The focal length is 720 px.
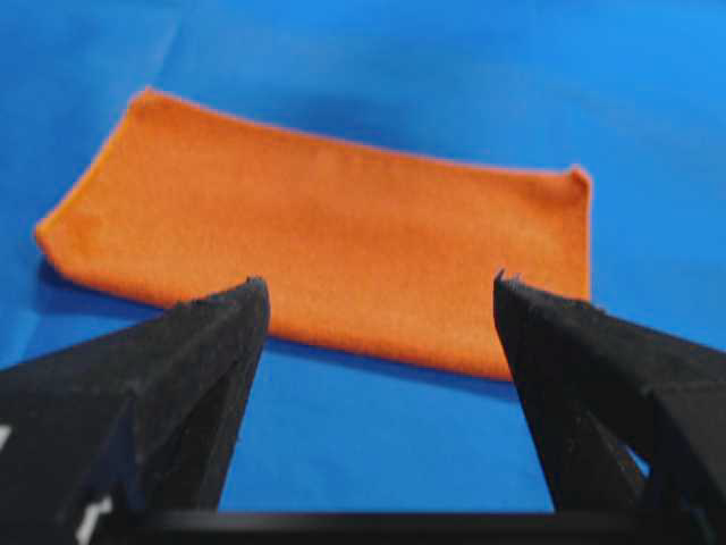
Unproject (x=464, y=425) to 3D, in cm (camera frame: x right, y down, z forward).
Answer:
(5.7, 7.8, 35.7)

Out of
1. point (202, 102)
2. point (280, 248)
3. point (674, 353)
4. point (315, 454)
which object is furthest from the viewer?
point (202, 102)

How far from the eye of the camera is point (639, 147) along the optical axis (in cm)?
50.6

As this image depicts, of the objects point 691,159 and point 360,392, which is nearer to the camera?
point 360,392

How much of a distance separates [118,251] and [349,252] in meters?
0.13

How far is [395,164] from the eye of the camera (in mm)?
464

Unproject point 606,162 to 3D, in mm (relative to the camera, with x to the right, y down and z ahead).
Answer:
(175, -72, 492)

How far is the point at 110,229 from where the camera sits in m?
0.41

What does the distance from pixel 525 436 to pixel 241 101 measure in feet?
0.96

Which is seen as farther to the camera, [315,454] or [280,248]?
[280,248]

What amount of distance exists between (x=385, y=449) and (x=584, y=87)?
1.111 ft

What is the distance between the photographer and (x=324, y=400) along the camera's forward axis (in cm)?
35.8

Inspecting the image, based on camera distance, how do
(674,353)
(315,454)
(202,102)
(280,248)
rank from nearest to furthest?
(674,353), (315,454), (280,248), (202,102)

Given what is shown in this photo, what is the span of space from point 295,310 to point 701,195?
0.29m

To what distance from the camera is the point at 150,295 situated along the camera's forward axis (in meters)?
0.38

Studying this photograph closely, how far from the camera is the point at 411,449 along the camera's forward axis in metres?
0.35

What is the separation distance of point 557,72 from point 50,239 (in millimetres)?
387

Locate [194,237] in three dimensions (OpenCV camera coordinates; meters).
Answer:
(-0.089, -0.017, 0.414)

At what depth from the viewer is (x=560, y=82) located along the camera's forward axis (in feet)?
1.79

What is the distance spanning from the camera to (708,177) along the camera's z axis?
0.49 meters

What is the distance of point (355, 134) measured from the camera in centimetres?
48.6

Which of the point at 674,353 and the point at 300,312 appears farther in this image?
the point at 300,312

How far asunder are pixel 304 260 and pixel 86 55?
248 millimetres
